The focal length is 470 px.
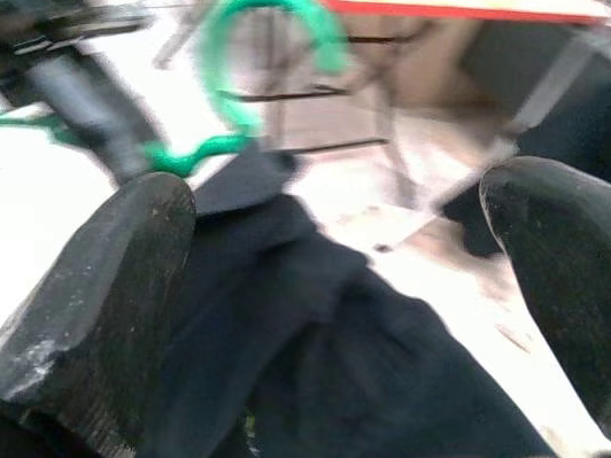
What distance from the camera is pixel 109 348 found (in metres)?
0.062

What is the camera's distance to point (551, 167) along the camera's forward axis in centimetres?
9.0

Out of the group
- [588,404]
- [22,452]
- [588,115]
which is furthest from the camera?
[588,115]

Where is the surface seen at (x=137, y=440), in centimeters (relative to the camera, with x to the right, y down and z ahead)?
(-2.6, 3.3, 7.2)

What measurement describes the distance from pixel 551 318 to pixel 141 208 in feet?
0.241

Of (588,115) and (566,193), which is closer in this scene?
(566,193)

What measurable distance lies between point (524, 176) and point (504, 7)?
2.985 ft

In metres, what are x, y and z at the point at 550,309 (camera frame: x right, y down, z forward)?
(0.044, 0.014, 0.084)

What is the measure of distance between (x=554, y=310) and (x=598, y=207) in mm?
22

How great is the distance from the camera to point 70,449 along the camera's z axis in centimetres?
6.1

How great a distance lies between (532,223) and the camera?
0.086 meters

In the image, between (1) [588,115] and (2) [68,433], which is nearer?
(2) [68,433]

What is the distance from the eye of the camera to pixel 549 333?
86mm

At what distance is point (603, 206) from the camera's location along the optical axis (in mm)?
70

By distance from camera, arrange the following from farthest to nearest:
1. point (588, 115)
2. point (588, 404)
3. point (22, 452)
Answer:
point (588, 115)
point (588, 404)
point (22, 452)

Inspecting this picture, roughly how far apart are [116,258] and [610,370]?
0.075m

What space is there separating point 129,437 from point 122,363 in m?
0.013

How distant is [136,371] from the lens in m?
0.070

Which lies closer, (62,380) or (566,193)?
(62,380)

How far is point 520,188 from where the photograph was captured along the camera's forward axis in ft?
0.295

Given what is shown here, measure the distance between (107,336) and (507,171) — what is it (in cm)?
8.0

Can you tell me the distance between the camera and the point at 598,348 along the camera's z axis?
0.239 ft

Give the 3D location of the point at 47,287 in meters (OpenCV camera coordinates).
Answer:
(-0.034, 0.008, 0.061)
